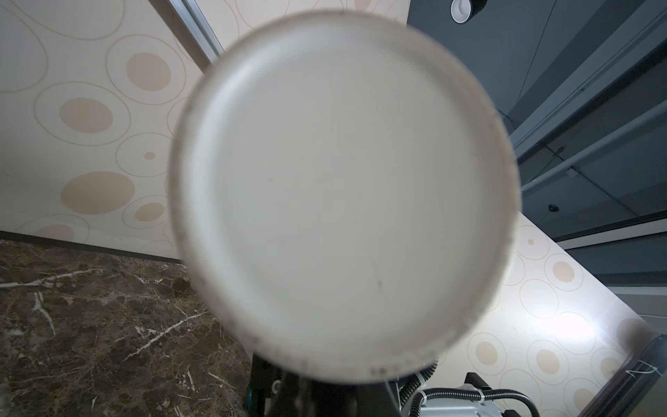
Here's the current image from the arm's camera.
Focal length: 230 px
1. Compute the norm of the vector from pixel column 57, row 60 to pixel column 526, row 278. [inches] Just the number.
43.6
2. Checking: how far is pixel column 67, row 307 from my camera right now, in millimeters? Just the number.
368
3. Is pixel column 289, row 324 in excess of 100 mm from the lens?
nope
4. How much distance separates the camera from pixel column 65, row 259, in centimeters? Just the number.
41.3
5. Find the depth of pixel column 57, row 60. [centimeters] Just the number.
30.1
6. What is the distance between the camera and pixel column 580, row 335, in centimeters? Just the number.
65.7
